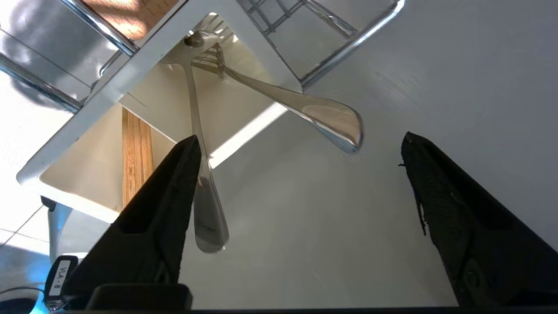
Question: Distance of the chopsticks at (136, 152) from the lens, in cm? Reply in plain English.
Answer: The range from the camera to the chopsticks at (136, 152) is 22.8 centimeters.

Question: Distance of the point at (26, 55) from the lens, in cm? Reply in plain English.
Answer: The range from the camera to the point at (26, 55) is 60.6 centimeters.

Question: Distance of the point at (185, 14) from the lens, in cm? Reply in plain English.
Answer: The range from the camera to the point at (185, 14) is 14.7 centimeters.

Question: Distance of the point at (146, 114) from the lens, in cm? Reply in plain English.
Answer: The range from the camera to the point at (146, 114) is 19.7 centimeters.

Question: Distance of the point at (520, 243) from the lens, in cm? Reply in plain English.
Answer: The range from the camera to the point at (520, 243) is 7.4 centimeters.

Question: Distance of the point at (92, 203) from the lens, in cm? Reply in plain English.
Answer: The range from the camera to the point at (92, 203) is 22.0 centimeters.

